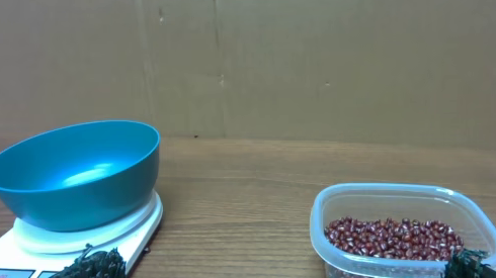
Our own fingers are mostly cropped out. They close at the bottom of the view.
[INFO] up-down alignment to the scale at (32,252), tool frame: 15.4 centimeters down
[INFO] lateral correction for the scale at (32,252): Left
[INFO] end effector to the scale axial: 17.5 centimeters
